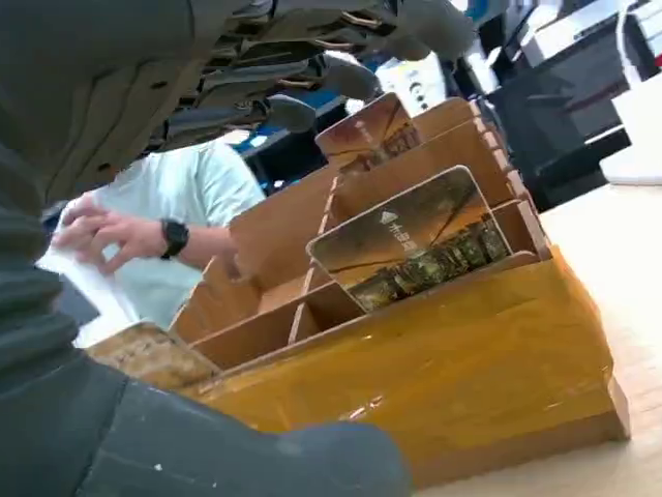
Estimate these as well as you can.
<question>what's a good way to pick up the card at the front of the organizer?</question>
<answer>pinch its top edge and lift gently</answer>
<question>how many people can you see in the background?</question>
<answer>i can see part of one person.</answer>
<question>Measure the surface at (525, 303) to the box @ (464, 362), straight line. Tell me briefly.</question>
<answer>Approximately 28 millimetres.</answer>
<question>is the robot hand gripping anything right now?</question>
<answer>doesn't look like it, the hand seems empty</answer>
